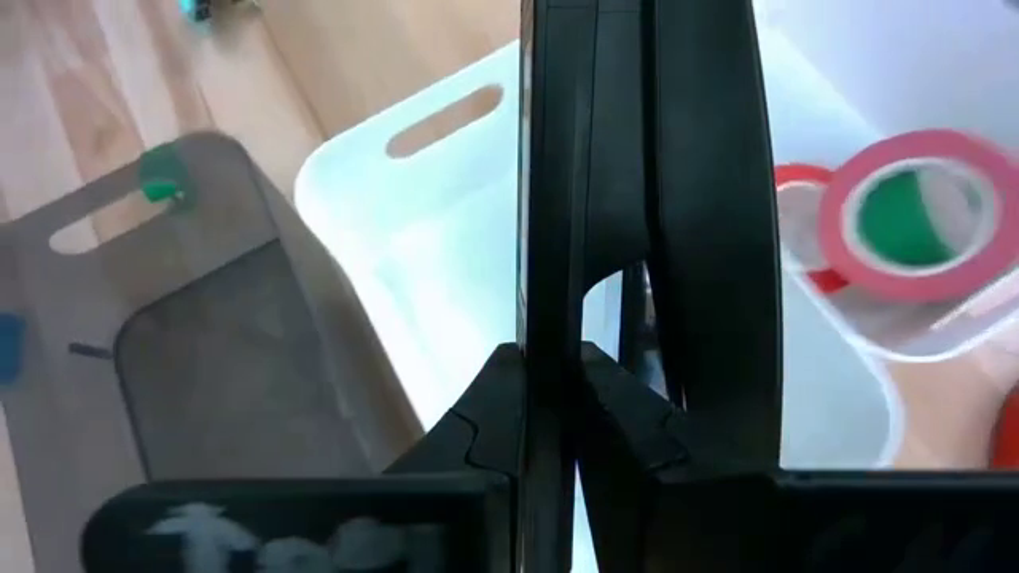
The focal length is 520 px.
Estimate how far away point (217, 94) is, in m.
0.319
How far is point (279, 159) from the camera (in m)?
0.299
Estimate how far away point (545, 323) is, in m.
0.089
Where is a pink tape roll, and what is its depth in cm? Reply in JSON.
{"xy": [932, 145], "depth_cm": 18.5}
